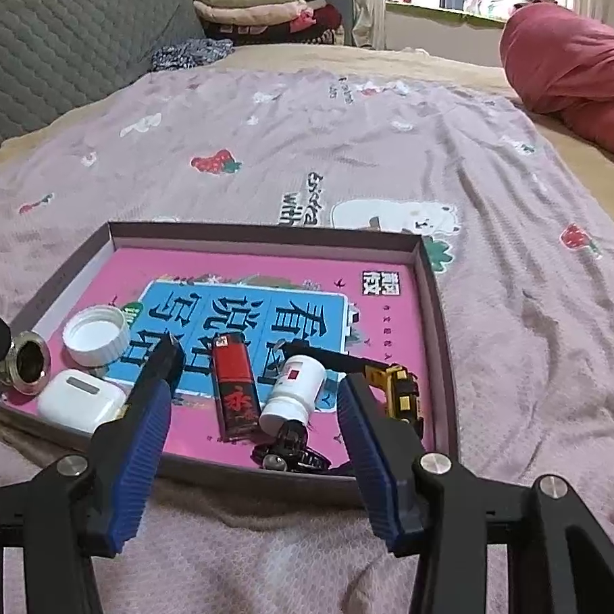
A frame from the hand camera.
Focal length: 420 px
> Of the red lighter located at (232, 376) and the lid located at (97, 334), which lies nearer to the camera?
The red lighter.
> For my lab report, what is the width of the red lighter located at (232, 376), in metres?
0.025 m.
